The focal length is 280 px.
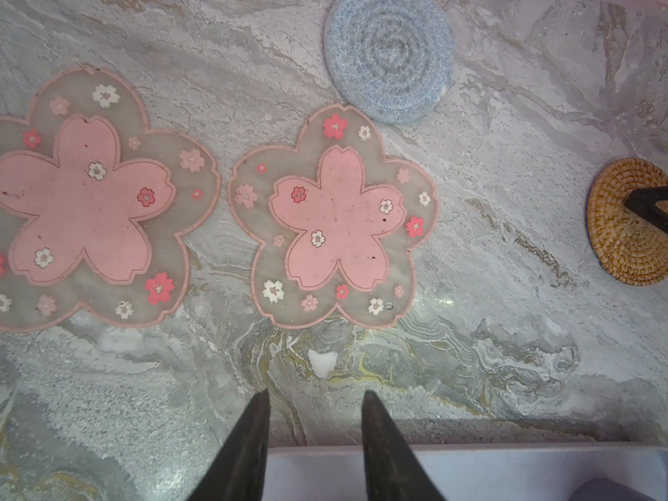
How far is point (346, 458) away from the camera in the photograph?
196 millimetres

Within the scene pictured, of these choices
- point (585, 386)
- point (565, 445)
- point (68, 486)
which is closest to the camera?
point (68, 486)

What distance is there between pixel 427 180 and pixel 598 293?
7.20 inches

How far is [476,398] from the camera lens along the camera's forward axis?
227mm

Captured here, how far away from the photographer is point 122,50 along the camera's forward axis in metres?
0.172

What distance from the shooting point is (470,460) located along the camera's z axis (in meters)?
0.220

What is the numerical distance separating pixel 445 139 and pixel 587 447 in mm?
249

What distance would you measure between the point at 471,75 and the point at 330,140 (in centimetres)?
13.5

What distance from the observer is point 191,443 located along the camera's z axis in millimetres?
175

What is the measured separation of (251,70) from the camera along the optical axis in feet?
0.631

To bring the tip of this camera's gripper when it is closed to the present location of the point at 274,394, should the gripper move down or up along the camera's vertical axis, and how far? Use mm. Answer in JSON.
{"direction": "down", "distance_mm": 41}

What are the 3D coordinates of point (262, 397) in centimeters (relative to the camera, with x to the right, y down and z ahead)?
(-2.3, 4.4, 8.9)

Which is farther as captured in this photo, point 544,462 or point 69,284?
point 544,462

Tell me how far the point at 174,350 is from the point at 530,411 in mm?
275

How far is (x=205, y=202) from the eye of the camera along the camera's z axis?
0.594ft

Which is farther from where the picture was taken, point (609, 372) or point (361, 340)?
point (609, 372)

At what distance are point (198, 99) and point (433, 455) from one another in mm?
284

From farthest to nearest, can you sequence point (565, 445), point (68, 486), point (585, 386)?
point (585, 386) > point (565, 445) > point (68, 486)

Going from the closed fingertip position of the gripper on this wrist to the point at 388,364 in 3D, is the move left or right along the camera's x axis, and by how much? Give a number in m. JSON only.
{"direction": "right", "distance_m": 0.046}

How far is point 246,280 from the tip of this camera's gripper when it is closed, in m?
0.110

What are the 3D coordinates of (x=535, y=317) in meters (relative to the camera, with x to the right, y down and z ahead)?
(0.164, 0.051, 0.243)

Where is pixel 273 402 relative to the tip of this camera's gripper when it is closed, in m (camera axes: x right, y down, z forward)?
(-0.034, 0.047, 0.094)

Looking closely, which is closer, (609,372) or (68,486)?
(68,486)

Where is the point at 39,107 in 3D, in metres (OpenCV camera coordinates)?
(-0.180, -0.081, 0.158)

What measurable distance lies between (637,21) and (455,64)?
20.8cm

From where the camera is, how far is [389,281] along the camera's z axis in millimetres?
211

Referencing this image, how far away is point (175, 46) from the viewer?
0.180 meters
